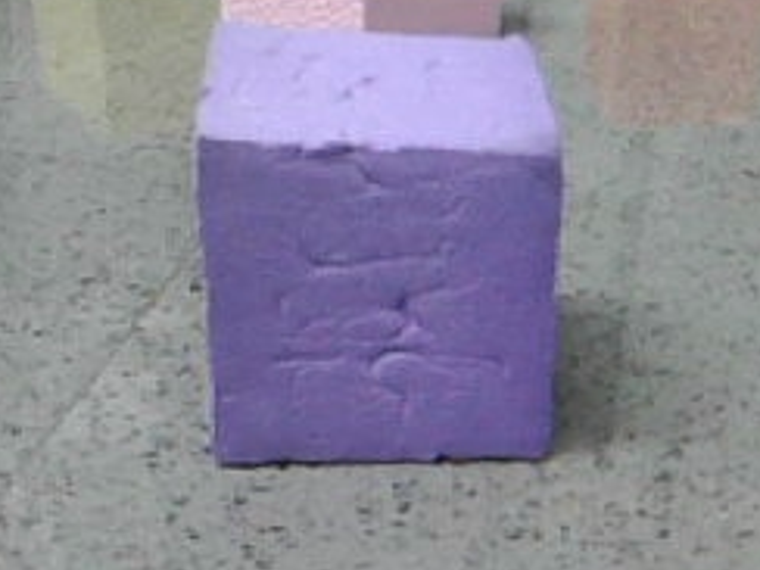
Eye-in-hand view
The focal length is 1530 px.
**What does the purple cube seen at 381,175 measure across?**
57 millimeters

**Quick one: depth of the purple cube seen at 381,175?**
244 millimeters

